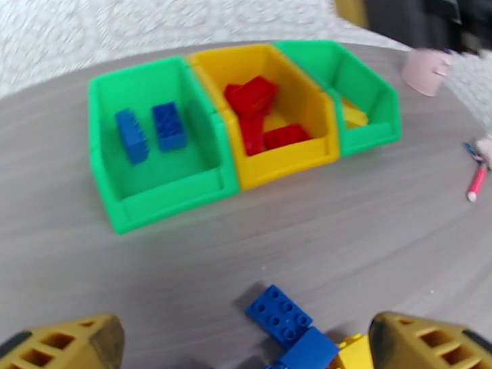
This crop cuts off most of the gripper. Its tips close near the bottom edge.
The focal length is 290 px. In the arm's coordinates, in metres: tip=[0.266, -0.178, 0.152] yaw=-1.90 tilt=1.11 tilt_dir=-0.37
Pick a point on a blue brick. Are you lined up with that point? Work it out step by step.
Blue brick: pixel (280, 315)
Where the gripper would land if lowered vertically: (224, 358)
Error right in the picture ≈ 0.043 m
Error up in the picture ≈ 0.035 m
Picture right, in the arm's axes = (cos(yaw), sin(yaw)) = (cos(-1.90), sin(-1.90)) = (-0.323, -0.946)
Picture up, in the arm's axes = (-sin(yaw), cos(yaw)) = (0.946, -0.323)
Move = error right * picture right + error up * picture up = 0.043 * (-0.323, -0.946) + 0.035 * (0.946, -0.323) = (0.019, -0.052) m
Goal = tip + move = (0.266, -0.178) + (0.019, -0.052) = (0.285, -0.230) m
Distance to move = sqrt(0.019^2 + (-0.052)^2) = 0.055 m
Lined up (within 0.02 m)? 0.055 >= 0.02, so no
